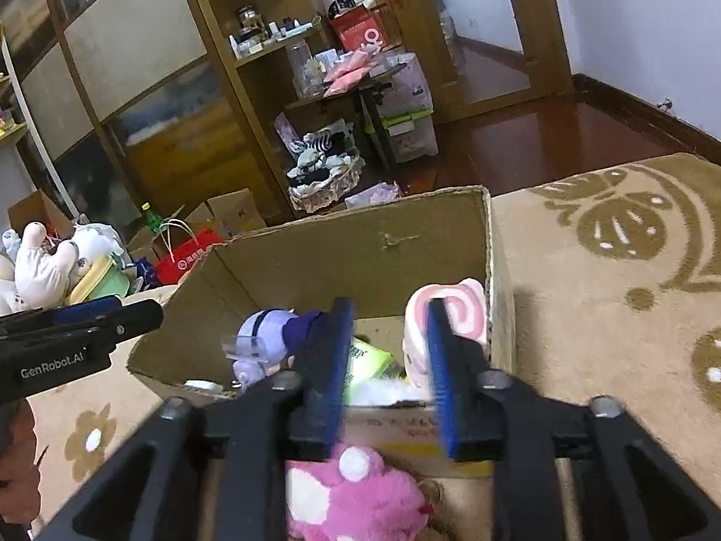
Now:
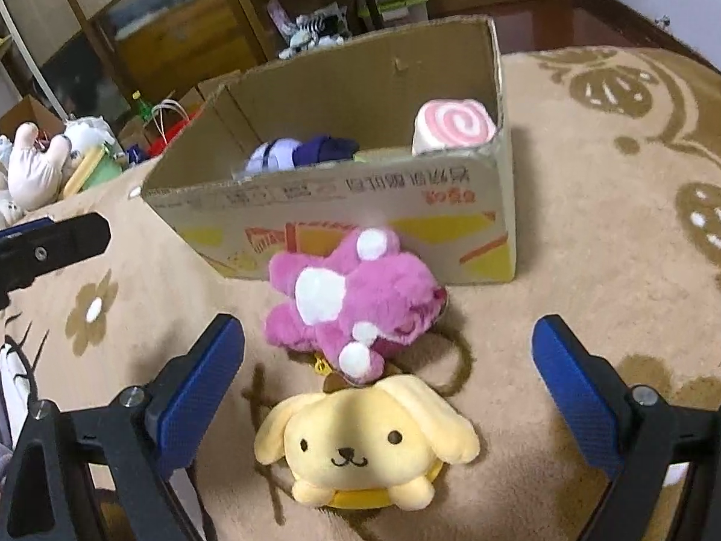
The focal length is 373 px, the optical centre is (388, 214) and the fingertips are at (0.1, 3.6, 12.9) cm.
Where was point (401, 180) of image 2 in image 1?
[379, 423]
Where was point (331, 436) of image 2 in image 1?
out of view
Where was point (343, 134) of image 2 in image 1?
[335, 307]
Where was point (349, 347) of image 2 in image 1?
out of view
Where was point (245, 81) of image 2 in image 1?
[235, 246]
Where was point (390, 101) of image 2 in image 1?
[383, 273]
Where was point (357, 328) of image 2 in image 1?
[341, 539]
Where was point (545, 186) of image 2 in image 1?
[551, 364]
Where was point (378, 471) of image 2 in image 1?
out of view
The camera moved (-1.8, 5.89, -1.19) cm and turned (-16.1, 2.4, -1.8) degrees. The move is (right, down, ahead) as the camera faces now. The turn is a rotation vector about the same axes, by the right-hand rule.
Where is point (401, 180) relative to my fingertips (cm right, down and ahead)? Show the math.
Same point in image 1: (379, 423)
Lens distortion: too large to triangulate
Depth ≈ 16.4 cm
Right of the camera = (x - centre x) · depth / focal length = (401 - 388) · 16.4 / 373 = 0.6 cm
Down from the camera = (y - centre y) · depth / focal length = (180 - 214) · 16.4 / 373 = -1.5 cm
Offset = (right, down, depth) - fingertips = (0.6, -1.5, 16.4) - (0.1, 3.6, 12.9) = (0.5, -5.1, 3.5) cm
Between the fingers? no
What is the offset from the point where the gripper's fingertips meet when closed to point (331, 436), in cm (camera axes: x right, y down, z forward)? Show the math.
Same point in image 1: out of view, so can't triangulate
Depth ≈ 14.9 cm
Right of the camera ≈ -2.7 cm
Down from the camera ≈ 10.3 cm
Offset = (right, down, depth) - fingertips = (-2.7, 10.3, 14.9) - (0.1, 3.6, 12.9) = (-2.8, 6.7, 2.0) cm
Between the fingers? no
